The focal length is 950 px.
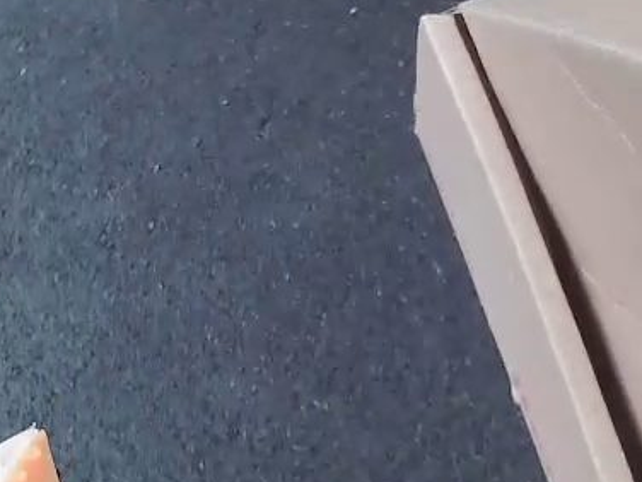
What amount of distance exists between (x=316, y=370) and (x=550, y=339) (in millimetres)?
98

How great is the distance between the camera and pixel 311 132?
0.881 ft

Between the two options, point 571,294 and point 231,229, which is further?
point 231,229

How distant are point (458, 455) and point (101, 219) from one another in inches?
4.83

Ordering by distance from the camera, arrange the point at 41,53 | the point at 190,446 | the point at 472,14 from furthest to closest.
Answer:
1. the point at 41,53
2. the point at 190,446
3. the point at 472,14

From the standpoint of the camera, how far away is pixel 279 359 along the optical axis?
0.259 meters

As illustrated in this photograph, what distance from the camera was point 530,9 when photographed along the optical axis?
0.158 metres

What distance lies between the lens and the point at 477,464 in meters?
0.250

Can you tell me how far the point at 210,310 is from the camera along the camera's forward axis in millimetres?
263

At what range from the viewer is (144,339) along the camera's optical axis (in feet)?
0.863

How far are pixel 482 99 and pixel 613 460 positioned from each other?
0.072m

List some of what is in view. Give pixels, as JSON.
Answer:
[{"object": "box", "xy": [639, 269]}]

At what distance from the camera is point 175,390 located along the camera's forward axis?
26.0 centimetres

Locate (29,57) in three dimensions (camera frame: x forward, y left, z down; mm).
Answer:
(281, 95, -59)

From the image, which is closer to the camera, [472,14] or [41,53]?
[472,14]

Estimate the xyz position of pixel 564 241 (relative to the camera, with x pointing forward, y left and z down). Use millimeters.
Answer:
(169, -44, 0)

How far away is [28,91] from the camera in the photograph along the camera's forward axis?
0.279 metres

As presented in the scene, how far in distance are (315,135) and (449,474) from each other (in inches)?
4.02
